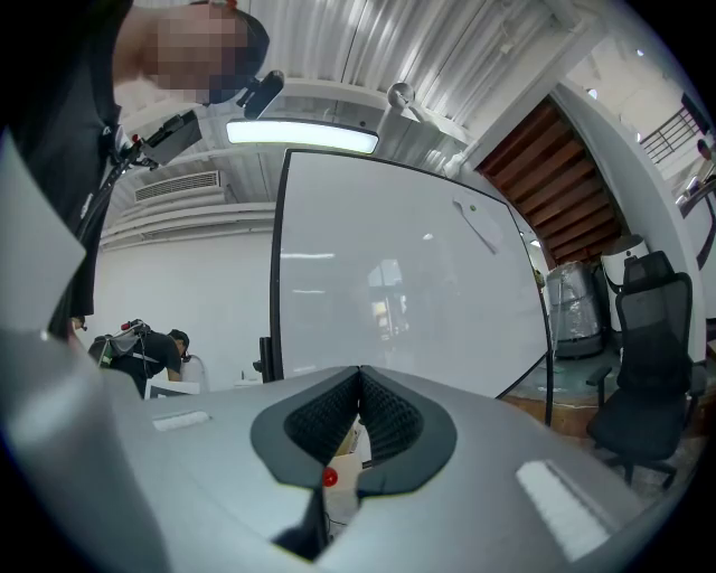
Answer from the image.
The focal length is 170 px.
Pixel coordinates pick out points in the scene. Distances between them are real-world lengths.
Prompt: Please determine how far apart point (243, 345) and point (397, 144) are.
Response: approx. 107.7 inches

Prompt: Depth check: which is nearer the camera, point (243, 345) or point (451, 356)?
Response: point (451, 356)

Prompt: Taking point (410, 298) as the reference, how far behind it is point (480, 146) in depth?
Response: approx. 28.1 inches

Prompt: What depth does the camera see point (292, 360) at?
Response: approx. 11.8 inches

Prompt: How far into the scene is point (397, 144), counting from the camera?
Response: approx. 56.0 inches

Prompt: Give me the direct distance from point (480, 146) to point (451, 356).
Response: approx. 75.0 inches

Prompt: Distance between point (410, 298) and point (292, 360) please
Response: approx. 11.9 inches

